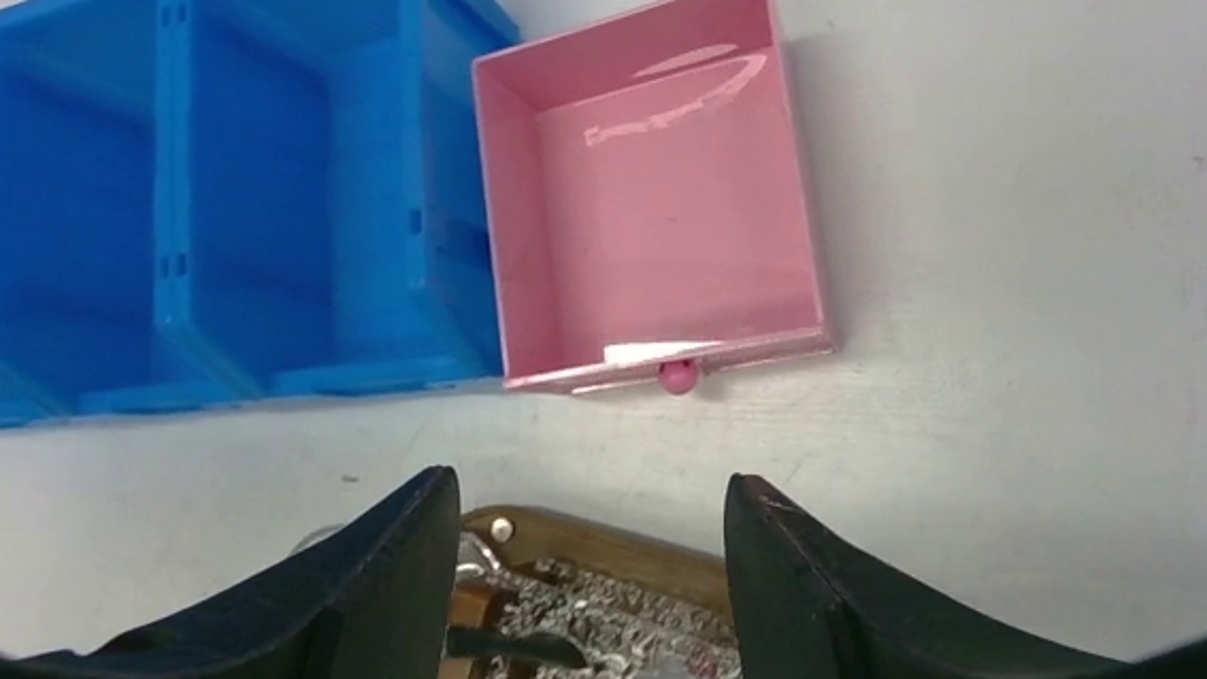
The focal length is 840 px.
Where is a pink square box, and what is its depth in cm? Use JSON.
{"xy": [639, 147], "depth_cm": 45.4}
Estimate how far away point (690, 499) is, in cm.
43.5
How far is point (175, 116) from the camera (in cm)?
43.0
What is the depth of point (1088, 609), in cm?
36.8
